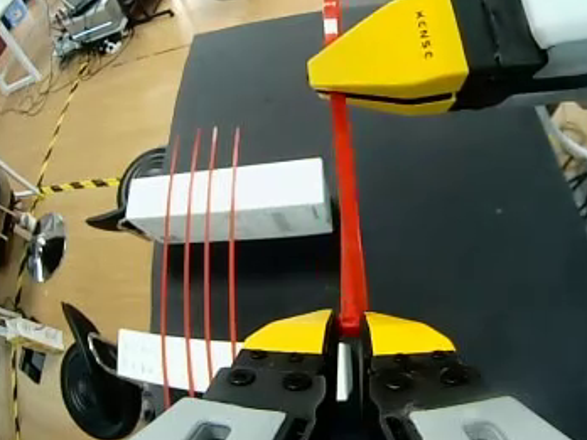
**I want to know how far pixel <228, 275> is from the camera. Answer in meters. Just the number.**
0.518

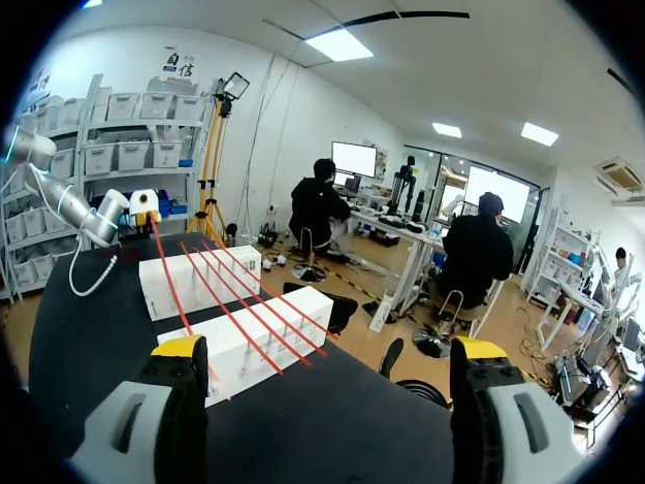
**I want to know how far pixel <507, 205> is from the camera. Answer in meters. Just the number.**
1.328

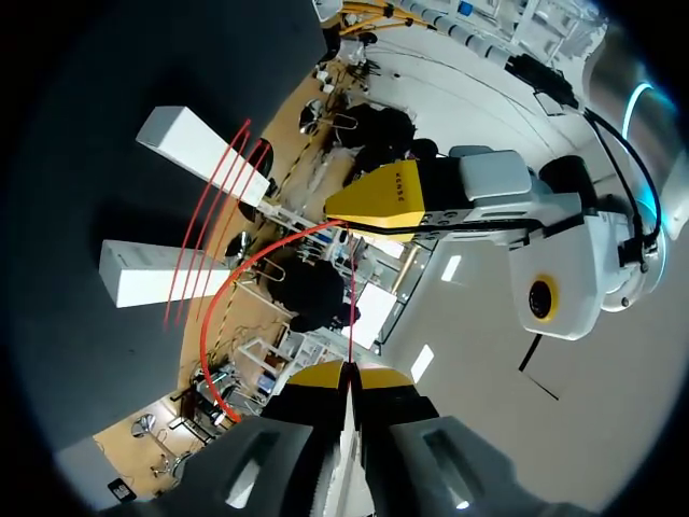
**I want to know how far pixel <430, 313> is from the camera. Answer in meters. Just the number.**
4.369

